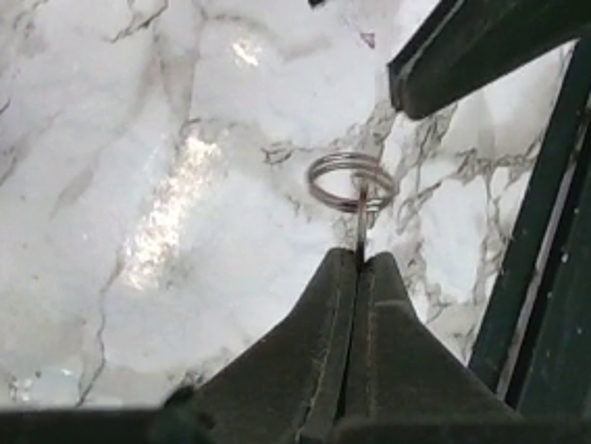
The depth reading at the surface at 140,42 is 30 cm.
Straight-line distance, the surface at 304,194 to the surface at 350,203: 2 cm.
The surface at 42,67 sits 28 cm from the camera.
